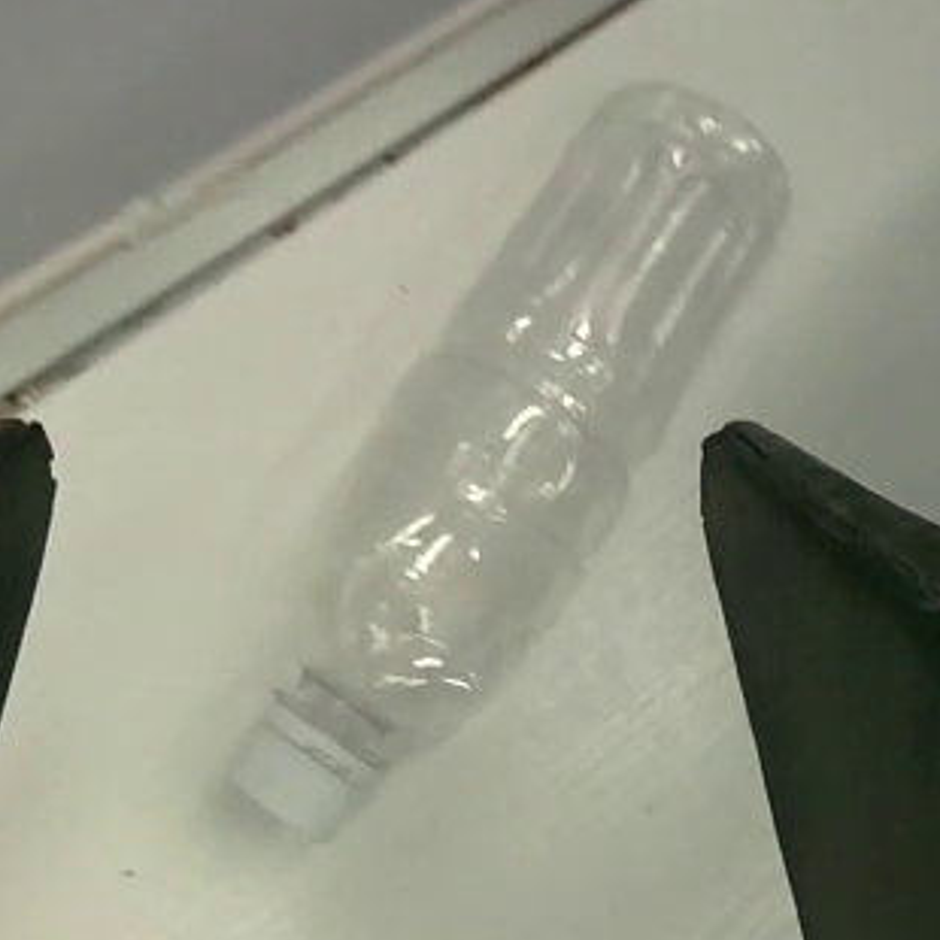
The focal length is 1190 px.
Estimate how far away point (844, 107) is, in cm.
39.2
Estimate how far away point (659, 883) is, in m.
0.295
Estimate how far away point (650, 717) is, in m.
0.311
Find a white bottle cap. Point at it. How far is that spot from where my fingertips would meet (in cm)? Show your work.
Where the fingertips would meet: at (371, 432), depth ≈ 14.9 cm
White bottle cap: at (292, 768), depth ≈ 28.6 cm
Ahead = object depth - fingertip depth = 28.6 - 14.9 = 13.7 cm
Right of the fingertips ≈ -2.5 cm
Down from the fingertips ≈ 9.6 cm
Total distance = sqrt(ahead^2 + right^2 + down^2) = sqrt(13.7^2 + (-2.5)^2 + 9.6^2) = 16.9 cm
